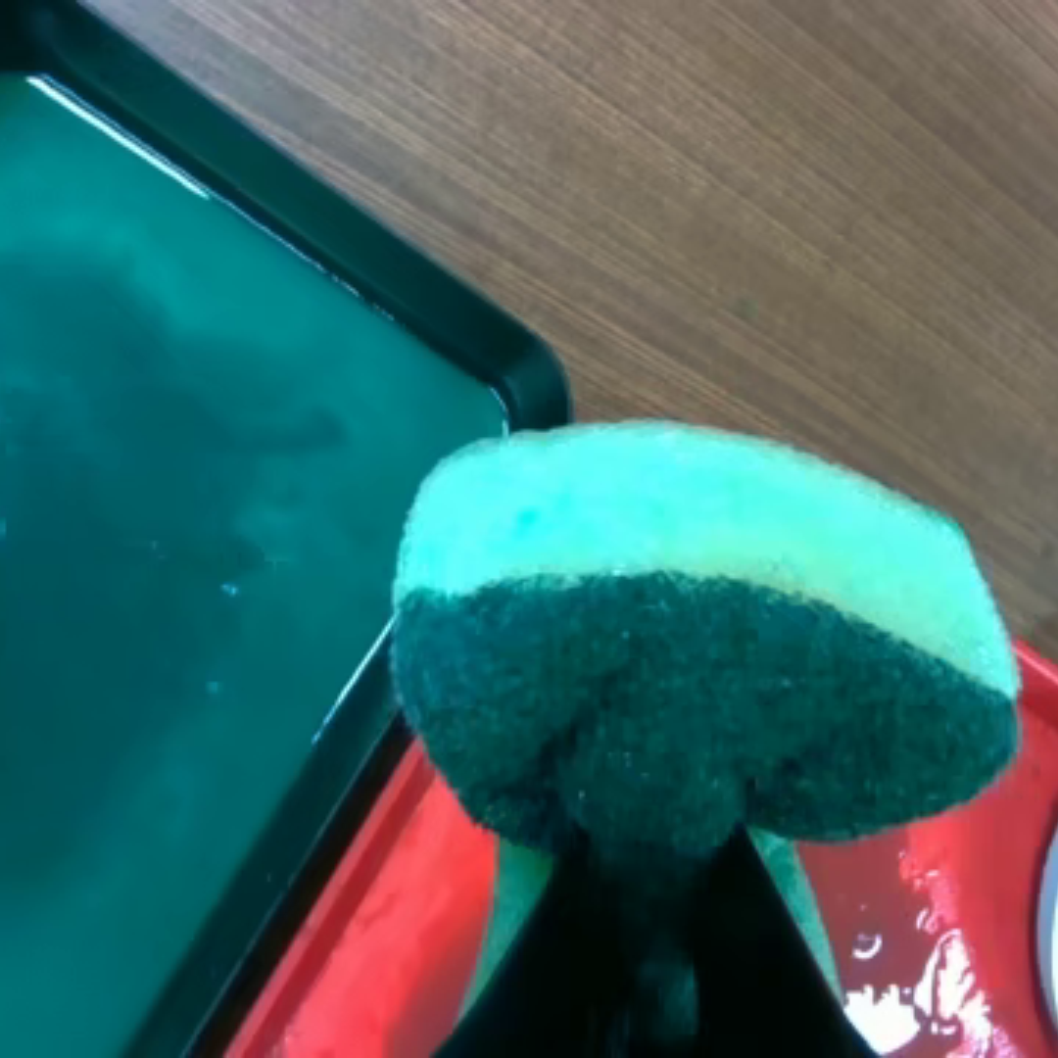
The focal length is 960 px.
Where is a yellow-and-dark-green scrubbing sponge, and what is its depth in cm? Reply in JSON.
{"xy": [700, 648], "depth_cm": 7.3}
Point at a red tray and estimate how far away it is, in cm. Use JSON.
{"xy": [930, 886], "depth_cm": 33.9}
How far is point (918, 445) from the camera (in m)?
0.36
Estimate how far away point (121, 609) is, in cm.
25.0
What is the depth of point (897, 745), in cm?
8.1
